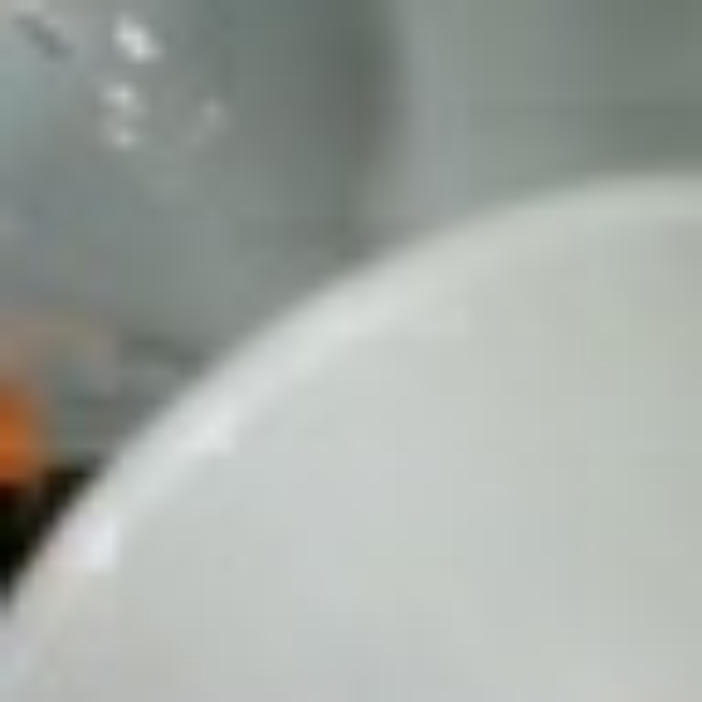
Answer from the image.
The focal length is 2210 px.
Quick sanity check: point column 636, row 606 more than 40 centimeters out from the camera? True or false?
false
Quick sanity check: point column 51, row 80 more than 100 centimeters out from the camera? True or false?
false
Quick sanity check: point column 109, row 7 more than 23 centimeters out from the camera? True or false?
true
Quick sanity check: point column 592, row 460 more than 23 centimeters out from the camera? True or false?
true
